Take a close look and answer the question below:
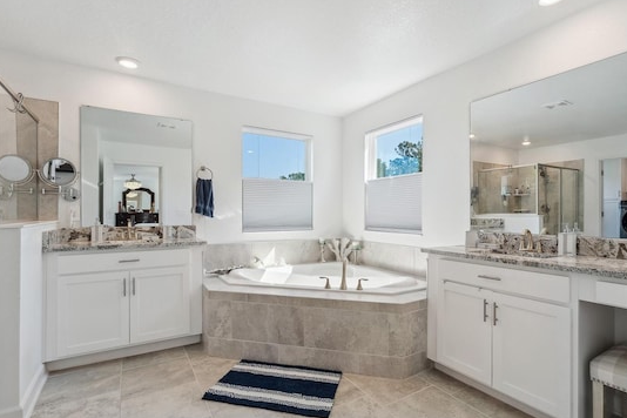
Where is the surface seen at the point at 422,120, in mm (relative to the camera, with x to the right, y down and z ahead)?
(1052, -857, 3199)

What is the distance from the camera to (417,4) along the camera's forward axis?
1957 millimetres

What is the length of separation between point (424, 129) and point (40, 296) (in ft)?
10.9

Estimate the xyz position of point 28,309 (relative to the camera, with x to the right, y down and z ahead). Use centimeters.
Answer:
(-175, 61, 214)

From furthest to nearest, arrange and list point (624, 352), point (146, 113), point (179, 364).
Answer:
point (146, 113)
point (179, 364)
point (624, 352)

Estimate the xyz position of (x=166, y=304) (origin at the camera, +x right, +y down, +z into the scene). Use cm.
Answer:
(-122, 79, 285)

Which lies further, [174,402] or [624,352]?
[174,402]

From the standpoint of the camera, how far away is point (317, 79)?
3.13 m

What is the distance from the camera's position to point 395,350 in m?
2.38

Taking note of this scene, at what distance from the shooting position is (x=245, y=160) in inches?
149

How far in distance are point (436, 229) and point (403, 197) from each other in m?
0.57

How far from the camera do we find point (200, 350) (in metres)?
2.91

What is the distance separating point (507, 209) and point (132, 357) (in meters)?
3.16

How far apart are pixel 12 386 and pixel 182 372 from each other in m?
0.95

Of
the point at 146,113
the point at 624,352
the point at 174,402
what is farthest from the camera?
the point at 146,113

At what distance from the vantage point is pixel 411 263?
3.31 m

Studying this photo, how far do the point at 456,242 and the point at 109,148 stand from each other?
3154 millimetres

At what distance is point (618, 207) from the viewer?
6.24 ft

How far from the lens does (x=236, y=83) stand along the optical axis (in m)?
3.29

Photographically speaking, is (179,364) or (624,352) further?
(179,364)

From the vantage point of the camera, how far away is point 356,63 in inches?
110

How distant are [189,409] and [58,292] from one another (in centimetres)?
133
